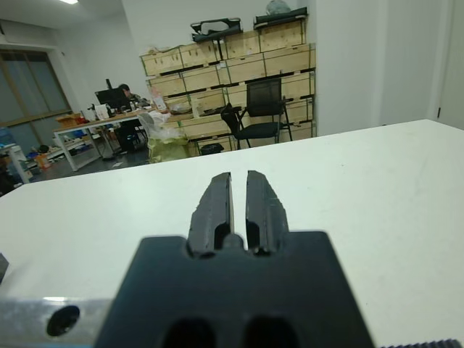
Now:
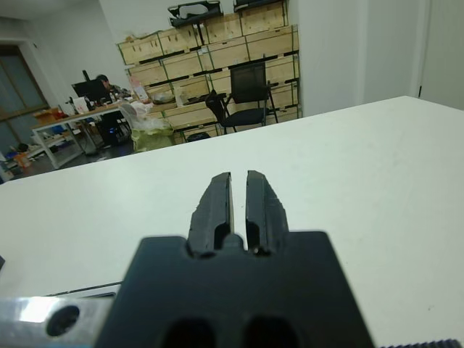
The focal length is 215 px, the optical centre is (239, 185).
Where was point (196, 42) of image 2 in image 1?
[215, 57]
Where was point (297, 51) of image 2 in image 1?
[314, 69]
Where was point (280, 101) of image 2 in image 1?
[295, 116]
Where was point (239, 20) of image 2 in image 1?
[258, 37]
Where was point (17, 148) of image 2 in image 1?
[38, 149]
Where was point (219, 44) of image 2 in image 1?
[237, 60]
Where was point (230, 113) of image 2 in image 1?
[245, 126]
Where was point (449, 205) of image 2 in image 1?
out of view
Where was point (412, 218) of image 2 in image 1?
[435, 253]
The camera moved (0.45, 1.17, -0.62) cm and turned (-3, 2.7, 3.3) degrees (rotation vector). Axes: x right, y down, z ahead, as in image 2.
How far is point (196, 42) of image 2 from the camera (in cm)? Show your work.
Match in image 1: (215, 57)
Lens distortion: small
Corrected for the turn = (215, 57) rotated by (3, -2.7, -3.3) degrees = (196, 42)
Parallax in x = 196 - 196 = 0 px, too small to triangulate
Depth ≈ 269.3 cm
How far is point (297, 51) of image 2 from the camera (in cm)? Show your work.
Match in image 1: (314, 69)
Lens distortion: small
Corrected for the turn = (314, 69) rotated by (3, -2.7, -3.3) degrees = (298, 52)
Parallax in x = 298 - 297 = 1 px, too small to triangulate
Depth ≈ 250.9 cm
